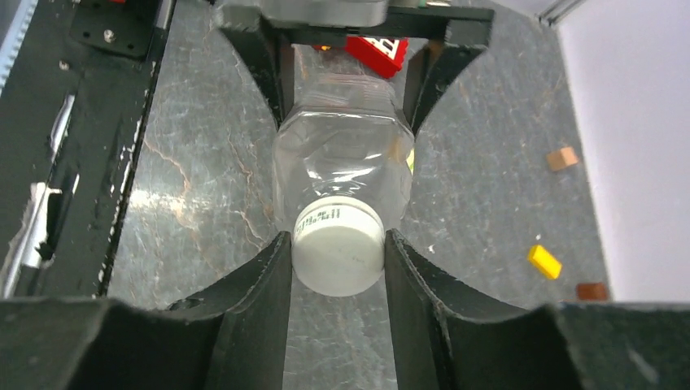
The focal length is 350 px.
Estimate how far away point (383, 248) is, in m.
0.143
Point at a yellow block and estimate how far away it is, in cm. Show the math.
Pixel: (539, 257)
Endpoints: (530, 249), (558, 274)
Apparent size = √((558 − 530)² + (274 − 249)²) = 38 px
Actual size ≈ 5.4 cm
Depth = focal length × actual size / apparent size = 350 × 5.4 / 38 = 49.7 cm
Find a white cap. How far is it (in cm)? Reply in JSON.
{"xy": [338, 227], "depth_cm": 13.4}
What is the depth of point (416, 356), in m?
0.079
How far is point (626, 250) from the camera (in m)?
0.580
